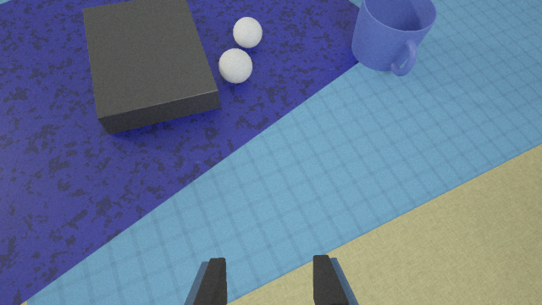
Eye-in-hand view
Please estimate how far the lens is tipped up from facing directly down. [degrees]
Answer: 28 degrees
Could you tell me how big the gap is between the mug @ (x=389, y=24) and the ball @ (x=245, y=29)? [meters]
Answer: 0.127 m
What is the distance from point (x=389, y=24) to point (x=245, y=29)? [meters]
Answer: 0.218 m
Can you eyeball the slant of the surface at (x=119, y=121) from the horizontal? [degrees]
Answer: 90 degrees
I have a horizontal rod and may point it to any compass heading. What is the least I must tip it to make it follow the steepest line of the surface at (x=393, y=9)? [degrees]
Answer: 85 degrees
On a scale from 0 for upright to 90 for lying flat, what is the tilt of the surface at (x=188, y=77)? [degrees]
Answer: 90 degrees
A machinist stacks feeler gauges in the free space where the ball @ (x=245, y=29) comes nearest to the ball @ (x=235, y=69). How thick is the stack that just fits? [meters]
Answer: 0.023 m
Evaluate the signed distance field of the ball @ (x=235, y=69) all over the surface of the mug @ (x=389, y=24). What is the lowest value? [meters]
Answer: 0.148 m
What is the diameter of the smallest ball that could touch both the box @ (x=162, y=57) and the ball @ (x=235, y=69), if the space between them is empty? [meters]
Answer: 0.012 m
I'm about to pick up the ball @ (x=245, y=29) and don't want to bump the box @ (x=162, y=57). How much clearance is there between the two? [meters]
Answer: 0.047 m
